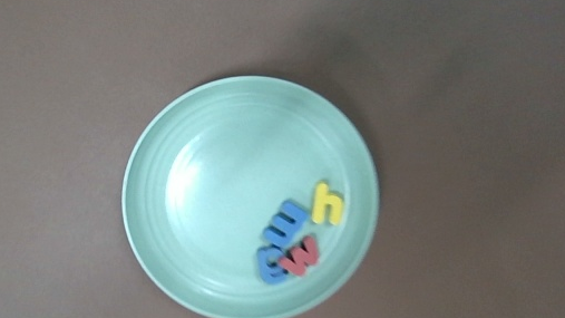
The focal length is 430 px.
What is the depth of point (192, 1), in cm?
31.9
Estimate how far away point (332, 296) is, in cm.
39.0
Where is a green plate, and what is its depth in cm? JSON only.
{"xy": [242, 145], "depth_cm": 34.9}
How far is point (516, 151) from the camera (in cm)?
35.1
